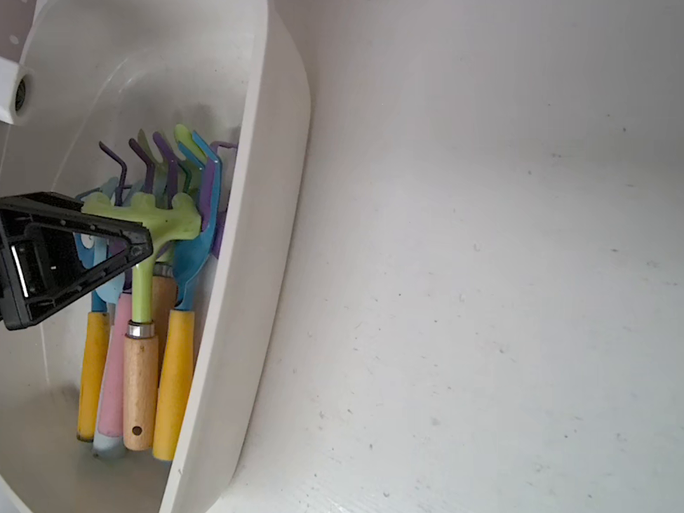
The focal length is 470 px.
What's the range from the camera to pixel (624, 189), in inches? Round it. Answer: Close to 9 in.
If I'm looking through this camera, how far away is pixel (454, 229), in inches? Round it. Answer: It's 10 in away.
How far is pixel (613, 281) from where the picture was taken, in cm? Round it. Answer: Pixel (613, 281) sits about 22 cm away.
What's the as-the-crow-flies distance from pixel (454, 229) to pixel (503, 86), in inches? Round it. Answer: approx 3 in
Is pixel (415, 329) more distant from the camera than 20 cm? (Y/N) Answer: Y
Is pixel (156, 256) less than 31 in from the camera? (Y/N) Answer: Y
